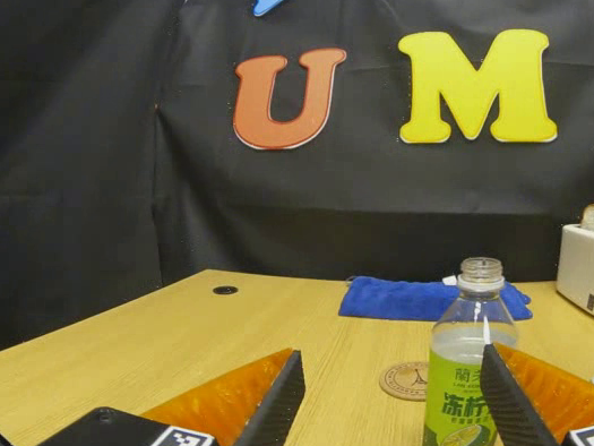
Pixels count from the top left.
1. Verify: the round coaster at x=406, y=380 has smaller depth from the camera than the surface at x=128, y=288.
yep
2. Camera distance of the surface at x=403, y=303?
approximately 55.8 centimeters
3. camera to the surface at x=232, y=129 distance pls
approximately 82.8 centimeters
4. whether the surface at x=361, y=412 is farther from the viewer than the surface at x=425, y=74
nope
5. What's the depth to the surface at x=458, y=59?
approximately 61.5 centimeters
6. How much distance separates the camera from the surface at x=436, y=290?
approximately 58.0 centimeters
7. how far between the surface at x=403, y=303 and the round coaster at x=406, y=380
approximately 22.7 centimeters
